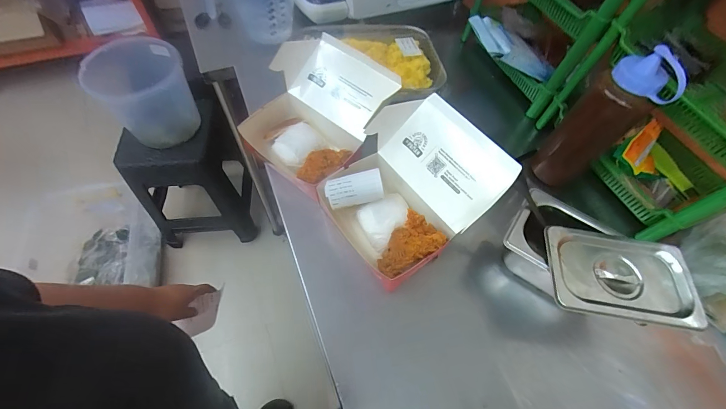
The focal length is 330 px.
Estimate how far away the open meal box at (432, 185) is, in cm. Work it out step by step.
Edges: (346, 239), (473, 125)
Actual span ≈ 25.2 cm
Apparent span = √((473 - 346)² + (239 - 125)²) = 171 px
Depth = focal length · actual span / apparent span = 330 · 25.2 / 171 = 48.6 cm
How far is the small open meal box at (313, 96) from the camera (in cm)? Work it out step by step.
Edges: (353, 48), (272, 167)
Actual span ≈ 24.2 cm
Apparent span = √((353 - 272)² + (167 - 48)²) = 144 px
Depth = focal length · actual span / apparent span = 330 · 24.2 / 144 = 55.5 cm
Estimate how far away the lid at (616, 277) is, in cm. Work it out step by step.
Edges: (546, 228), (707, 326)
Actual span ≈ 23.0 cm
Apparent span = √((707 - 546)² + (326 - 228)²) = 188 px
Depth = focal length · actual span / apparent span = 330 · 23.0 / 188 = 40.4 cm
